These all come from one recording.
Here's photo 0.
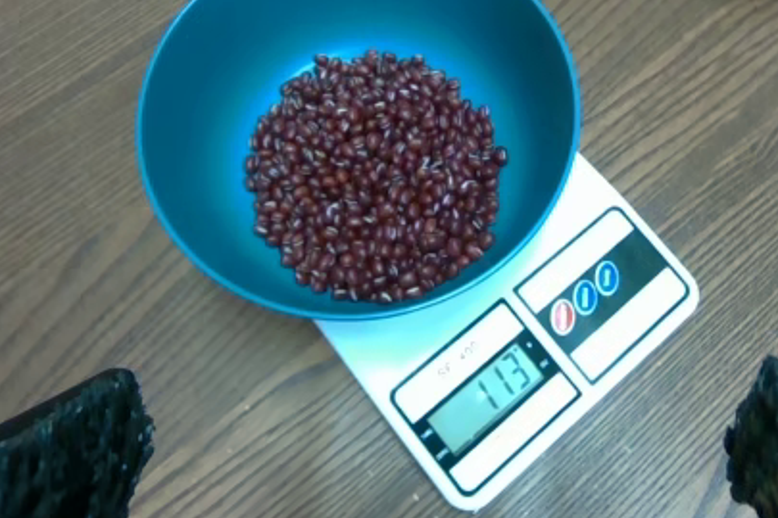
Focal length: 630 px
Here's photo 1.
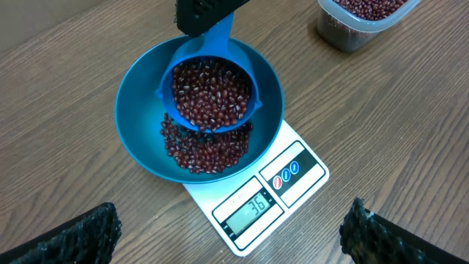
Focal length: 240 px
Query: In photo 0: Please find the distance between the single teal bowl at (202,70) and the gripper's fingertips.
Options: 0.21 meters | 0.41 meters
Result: 0.21 meters
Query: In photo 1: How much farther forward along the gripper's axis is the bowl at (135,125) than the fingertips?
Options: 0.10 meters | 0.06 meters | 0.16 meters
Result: 0.16 meters
